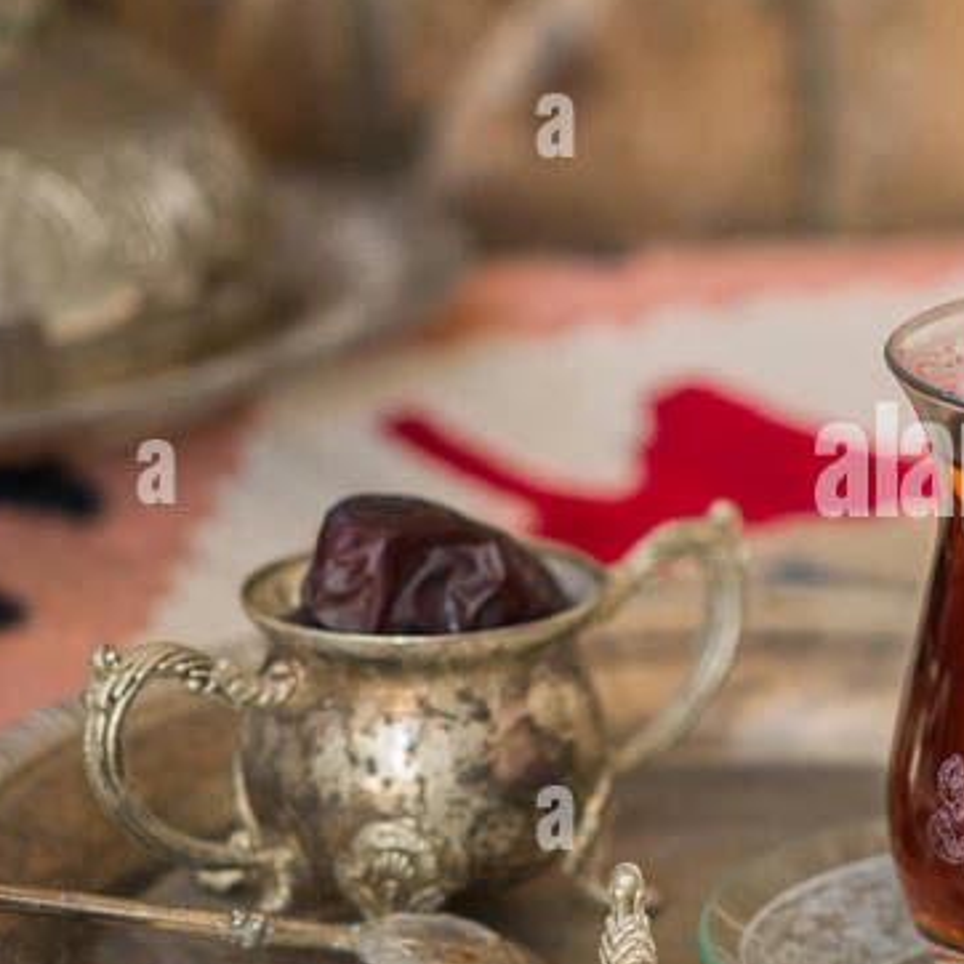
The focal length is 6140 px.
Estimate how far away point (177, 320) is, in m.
1.02
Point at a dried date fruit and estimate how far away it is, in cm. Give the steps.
Pixel: (419, 571)
Opposite edges: (310, 563), (563, 589)
Apparent size = √((563 - 310)² + (589 - 563)²) = 254 px
Actual size ≈ 3.4 cm
Depth = focal length · actual size / apparent size = 6140 · 3.4 / 254 = 82.2 cm
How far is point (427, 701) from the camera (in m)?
0.82
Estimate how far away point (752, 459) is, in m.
1.05
